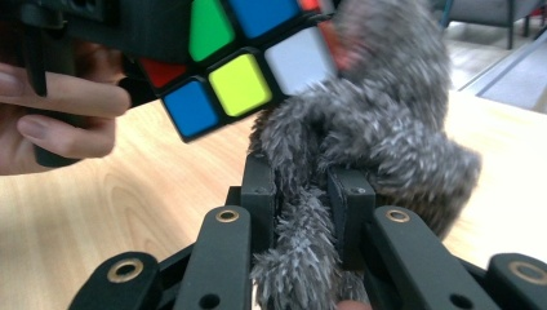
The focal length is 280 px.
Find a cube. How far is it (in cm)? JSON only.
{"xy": [239, 71], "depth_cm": 8.2}
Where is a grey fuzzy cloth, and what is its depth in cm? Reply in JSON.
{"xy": [379, 136], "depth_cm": 10.2}
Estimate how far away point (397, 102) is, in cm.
10.7
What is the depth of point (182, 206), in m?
0.266
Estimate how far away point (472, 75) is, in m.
2.045
